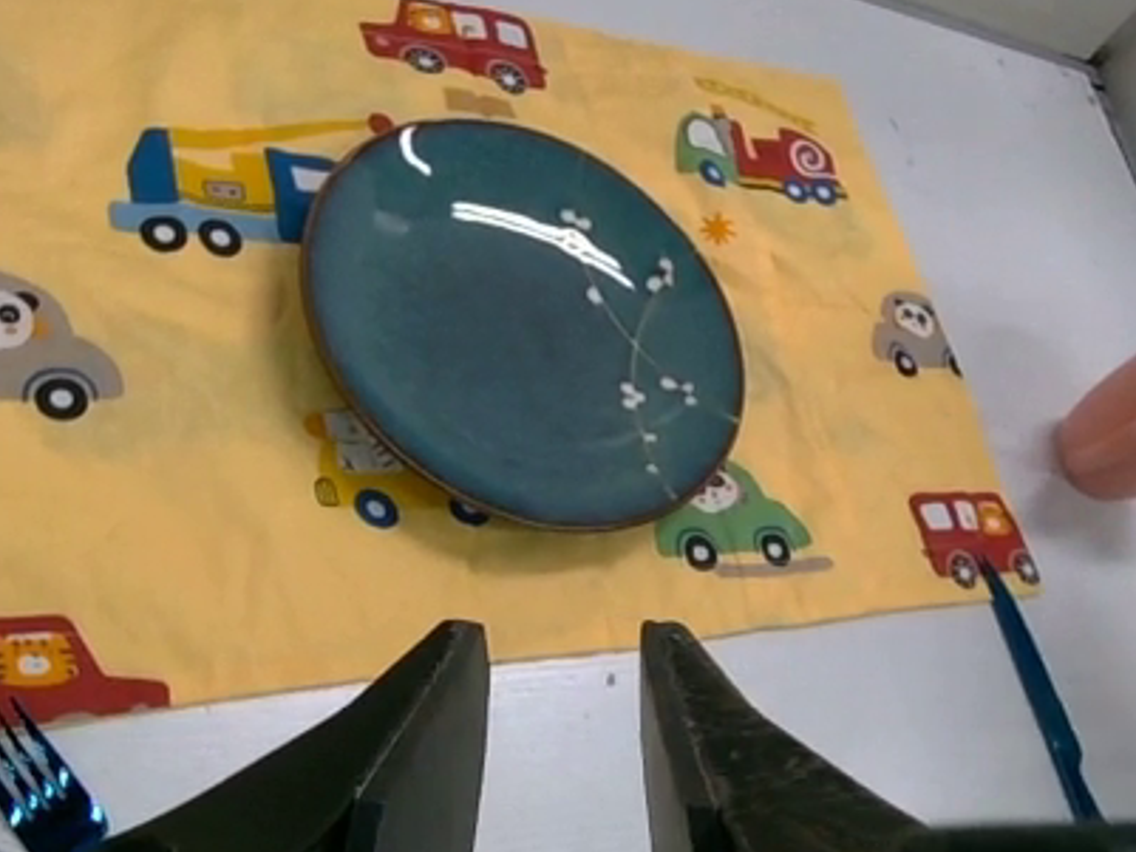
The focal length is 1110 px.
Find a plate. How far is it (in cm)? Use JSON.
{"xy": [522, 324], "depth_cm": 51.0}
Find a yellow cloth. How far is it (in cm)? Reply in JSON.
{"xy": [111, 505], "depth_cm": 39.7}
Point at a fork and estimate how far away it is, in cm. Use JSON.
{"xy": [32, 782], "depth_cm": 34.9}
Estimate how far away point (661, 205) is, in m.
0.590
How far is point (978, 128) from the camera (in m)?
0.798
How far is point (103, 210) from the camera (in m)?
0.443
